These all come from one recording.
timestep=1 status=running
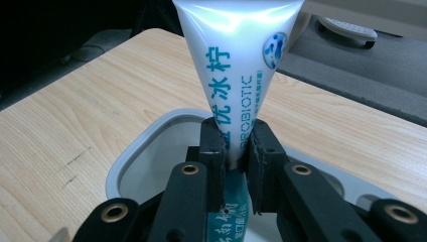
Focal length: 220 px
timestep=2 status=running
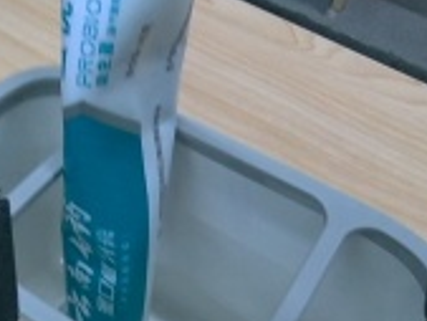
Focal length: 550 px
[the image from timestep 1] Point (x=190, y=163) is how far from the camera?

0.073 m.

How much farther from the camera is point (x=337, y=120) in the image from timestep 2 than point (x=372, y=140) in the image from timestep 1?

0.074 m.

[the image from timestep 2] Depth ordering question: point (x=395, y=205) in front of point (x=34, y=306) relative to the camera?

No.

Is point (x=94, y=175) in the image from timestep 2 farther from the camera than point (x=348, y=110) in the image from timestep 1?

No.

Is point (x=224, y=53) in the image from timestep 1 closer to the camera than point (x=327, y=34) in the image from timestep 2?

Yes.

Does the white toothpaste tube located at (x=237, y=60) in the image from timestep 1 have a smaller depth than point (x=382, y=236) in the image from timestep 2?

Yes.

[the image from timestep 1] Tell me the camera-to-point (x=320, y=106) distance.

0.308 m.

